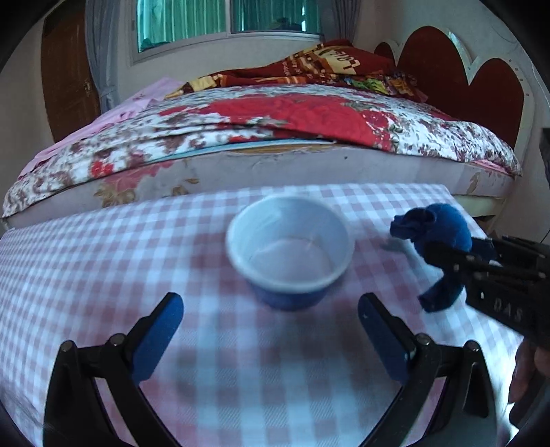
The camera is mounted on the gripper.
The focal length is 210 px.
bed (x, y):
(275, 138)
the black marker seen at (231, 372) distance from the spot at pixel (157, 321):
no black marker visible
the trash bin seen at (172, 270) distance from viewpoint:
no trash bin in this image
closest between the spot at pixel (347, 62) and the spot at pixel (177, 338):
the spot at pixel (177, 338)
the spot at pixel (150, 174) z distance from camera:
11.5 inches
